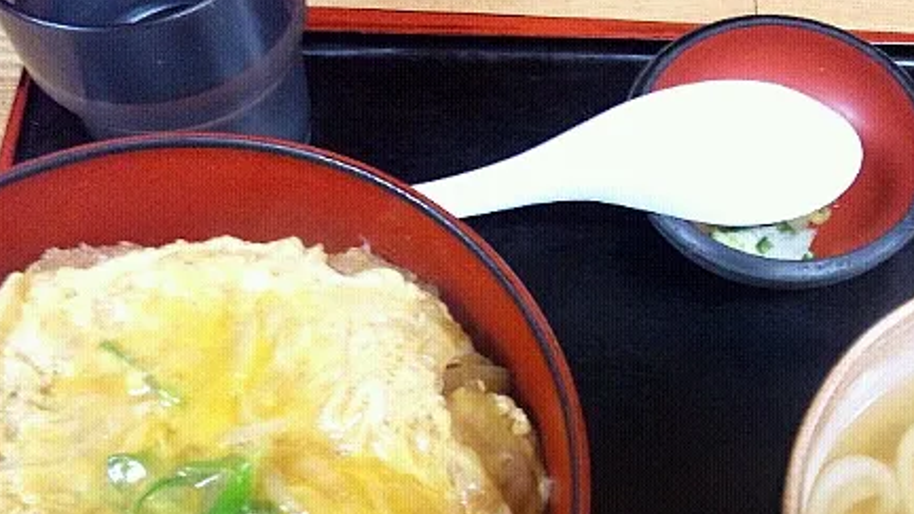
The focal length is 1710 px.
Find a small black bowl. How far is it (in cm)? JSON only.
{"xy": [853, 98], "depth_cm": 51.0}
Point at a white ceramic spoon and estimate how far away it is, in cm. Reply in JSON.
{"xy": [680, 157], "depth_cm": 48.4}
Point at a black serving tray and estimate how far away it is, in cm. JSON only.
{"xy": [701, 466], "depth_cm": 46.6}
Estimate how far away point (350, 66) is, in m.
0.520
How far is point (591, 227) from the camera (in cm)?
49.8
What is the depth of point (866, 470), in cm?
43.2
